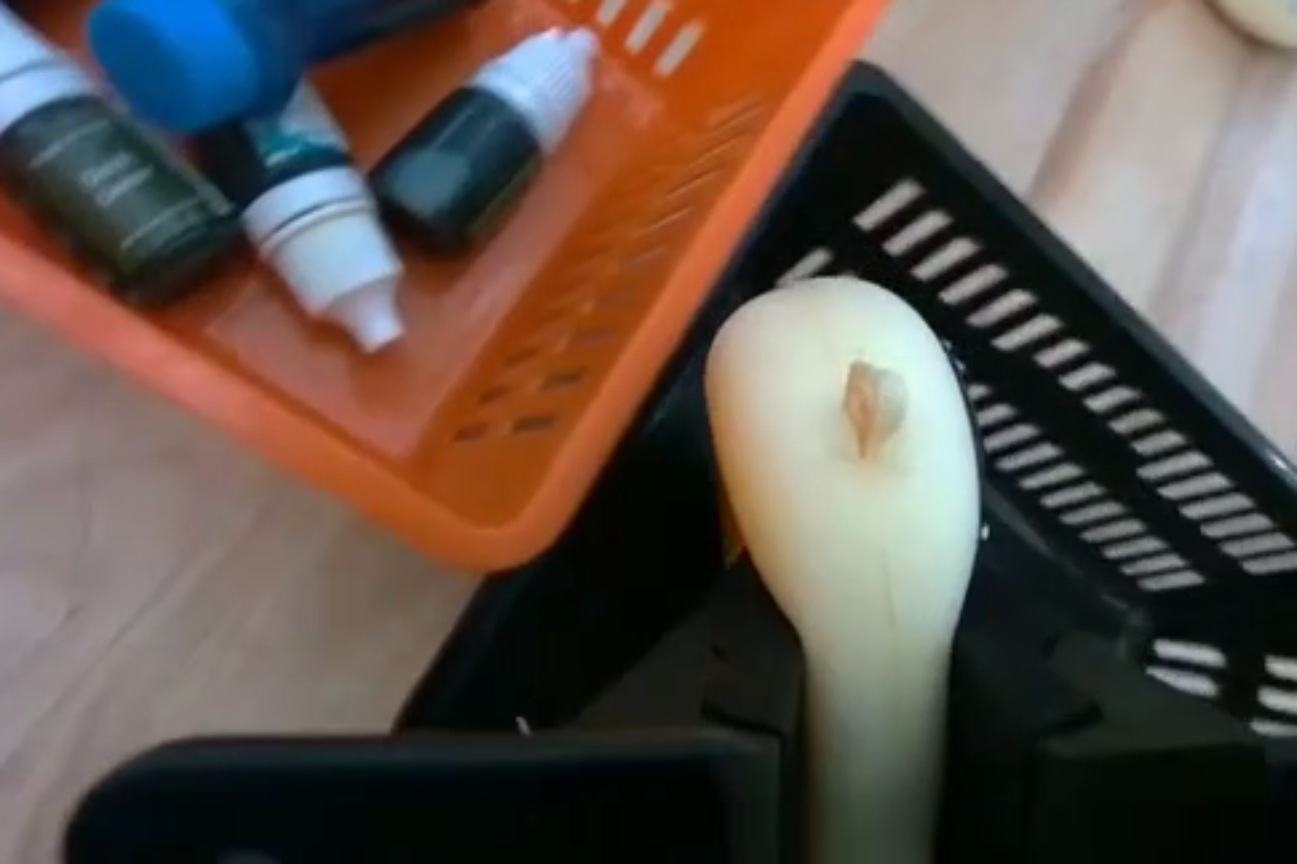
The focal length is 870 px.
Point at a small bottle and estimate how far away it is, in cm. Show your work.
Location: (450, 180)
Edges: (455, 94), (533, 172)
Apparent size = √((533 − 455)² + (172 − 94)²) = 110 px
True size ≈ 1.7 cm
Depth = focal length × true size / apparent size = 870 × 1.7 / 110 = 13.4 cm
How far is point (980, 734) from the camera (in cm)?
6.9
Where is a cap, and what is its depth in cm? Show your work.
Location: (541, 76)
Edges: (517, 46), (581, 102)
Apparent size = √((581 − 517)² + (102 − 46)²) = 85 px
True size ≈ 1.4 cm
Depth = focal length × true size / apparent size = 870 × 1.4 / 85 = 14.3 cm
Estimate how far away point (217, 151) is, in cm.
12.0
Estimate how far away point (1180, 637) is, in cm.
19.2
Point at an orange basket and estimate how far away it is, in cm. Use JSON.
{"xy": [712, 81], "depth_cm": 15.5}
